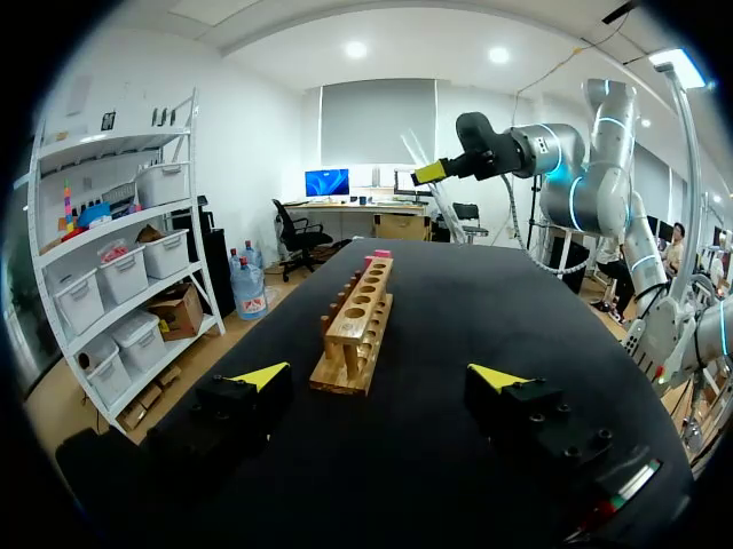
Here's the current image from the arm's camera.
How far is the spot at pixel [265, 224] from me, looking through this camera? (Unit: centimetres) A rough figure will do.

255 cm.

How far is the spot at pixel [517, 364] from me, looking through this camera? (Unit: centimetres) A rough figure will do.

28 cm.

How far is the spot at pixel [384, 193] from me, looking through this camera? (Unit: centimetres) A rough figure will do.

285 cm.

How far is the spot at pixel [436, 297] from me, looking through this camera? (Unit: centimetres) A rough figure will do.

48 cm.

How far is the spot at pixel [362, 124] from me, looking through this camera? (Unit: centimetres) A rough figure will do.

256 cm.

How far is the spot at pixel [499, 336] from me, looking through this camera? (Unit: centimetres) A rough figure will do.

35 cm.

